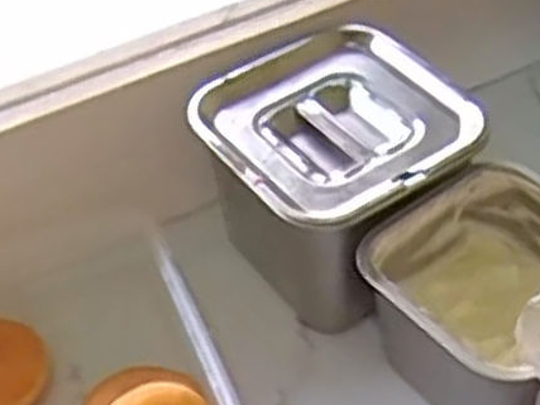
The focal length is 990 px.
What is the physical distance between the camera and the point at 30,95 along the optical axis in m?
0.582

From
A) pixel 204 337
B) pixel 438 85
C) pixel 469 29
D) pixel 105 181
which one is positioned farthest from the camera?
pixel 469 29

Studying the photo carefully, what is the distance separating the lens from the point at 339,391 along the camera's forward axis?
56.0 centimetres

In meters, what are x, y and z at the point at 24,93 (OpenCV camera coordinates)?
(-0.144, -0.064, 0.586)

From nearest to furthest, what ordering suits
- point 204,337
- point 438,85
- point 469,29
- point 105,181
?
point 204,337 < point 438,85 < point 105,181 < point 469,29

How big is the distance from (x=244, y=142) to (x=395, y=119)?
0.088m

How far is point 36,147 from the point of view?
651 mm

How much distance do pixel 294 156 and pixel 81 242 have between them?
6.98 inches

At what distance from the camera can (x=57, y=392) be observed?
1.890 ft

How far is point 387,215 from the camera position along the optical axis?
52.3cm

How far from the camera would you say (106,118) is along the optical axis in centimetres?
65.8

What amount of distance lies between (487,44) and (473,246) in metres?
0.266

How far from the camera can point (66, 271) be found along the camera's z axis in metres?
0.655

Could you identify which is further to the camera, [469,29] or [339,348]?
[469,29]

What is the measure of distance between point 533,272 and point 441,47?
305 millimetres

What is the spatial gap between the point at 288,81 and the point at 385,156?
84 mm

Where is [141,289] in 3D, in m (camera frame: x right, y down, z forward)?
(-0.080, 0.054, 0.614)

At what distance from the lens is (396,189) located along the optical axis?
1.709 ft

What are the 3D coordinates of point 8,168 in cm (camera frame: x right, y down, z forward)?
(-17.4, -2.2, 66.0)

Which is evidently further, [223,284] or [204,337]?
[223,284]

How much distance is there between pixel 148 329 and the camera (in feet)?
2.015

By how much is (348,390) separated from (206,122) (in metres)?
0.171

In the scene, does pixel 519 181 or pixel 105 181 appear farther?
pixel 105 181
